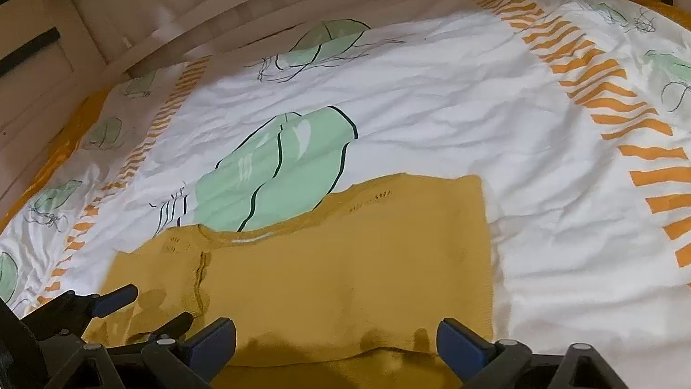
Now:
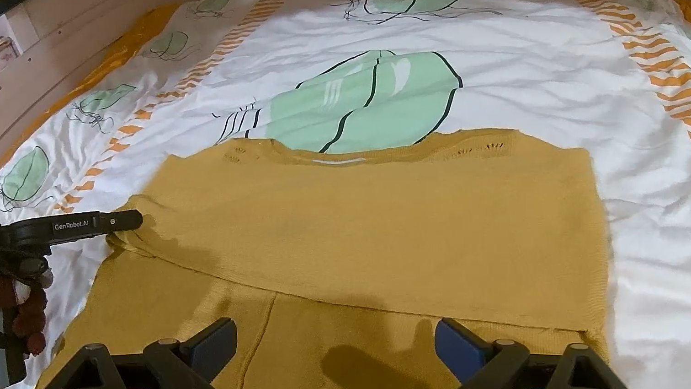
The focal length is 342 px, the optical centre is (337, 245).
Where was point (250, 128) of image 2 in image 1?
[181, 216]
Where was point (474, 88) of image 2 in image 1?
[367, 137]
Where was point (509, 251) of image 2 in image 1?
[393, 299]
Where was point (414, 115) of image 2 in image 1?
[314, 178]
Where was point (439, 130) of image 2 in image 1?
[335, 189]
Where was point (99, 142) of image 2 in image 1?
[58, 241]
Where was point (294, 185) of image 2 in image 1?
[218, 268]
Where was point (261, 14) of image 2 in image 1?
[185, 88]
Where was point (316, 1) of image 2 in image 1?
[233, 65]
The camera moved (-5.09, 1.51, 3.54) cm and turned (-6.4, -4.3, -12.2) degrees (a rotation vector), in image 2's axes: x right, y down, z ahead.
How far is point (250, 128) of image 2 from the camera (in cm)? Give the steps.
In image 1: (181, 216)
Lens distortion: too large to triangulate
Depth ≈ 37.6 cm
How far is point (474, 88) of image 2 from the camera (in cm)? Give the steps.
In image 1: (367, 137)
Lens distortion: too large to triangulate
Depth ≈ 28.8 cm
